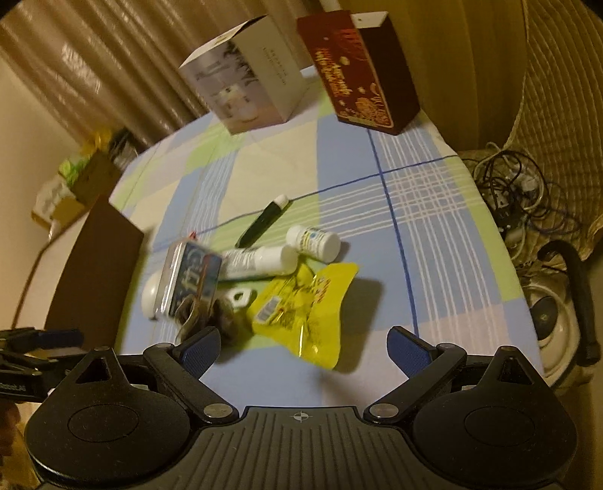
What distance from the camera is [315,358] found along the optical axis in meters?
0.20

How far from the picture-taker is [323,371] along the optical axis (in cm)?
20.8

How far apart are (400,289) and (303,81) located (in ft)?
1.53

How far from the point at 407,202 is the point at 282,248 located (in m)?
0.13

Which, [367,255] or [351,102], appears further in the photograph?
[351,102]

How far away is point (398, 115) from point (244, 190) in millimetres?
236

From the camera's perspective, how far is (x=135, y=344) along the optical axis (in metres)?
0.32

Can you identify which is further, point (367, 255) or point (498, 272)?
point (367, 255)

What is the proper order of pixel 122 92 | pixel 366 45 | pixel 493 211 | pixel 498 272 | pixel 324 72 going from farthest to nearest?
pixel 122 92 → pixel 493 211 → pixel 324 72 → pixel 366 45 → pixel 498 272

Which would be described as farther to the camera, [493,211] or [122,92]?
[122,92]

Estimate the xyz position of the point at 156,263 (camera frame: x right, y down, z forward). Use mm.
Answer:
(-227, 27, 398)

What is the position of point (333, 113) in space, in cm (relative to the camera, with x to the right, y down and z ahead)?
(5.2, -21.5, 41.8)

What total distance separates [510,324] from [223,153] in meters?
0.51

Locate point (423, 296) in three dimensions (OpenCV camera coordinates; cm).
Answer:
(9.9, 4.1, 20.9)

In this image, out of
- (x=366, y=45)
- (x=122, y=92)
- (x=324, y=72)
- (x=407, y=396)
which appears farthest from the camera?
(x=122, y=92)

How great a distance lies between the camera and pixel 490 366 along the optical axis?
65 millimetres

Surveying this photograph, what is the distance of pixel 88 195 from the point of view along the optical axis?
3.504 ft

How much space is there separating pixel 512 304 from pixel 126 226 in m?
0.55

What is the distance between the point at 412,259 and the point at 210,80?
434 mm

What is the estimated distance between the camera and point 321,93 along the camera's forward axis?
47.8 cm

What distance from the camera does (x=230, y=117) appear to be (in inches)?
19.11

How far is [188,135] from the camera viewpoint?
2.147 ft

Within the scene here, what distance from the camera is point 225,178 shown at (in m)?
0.44
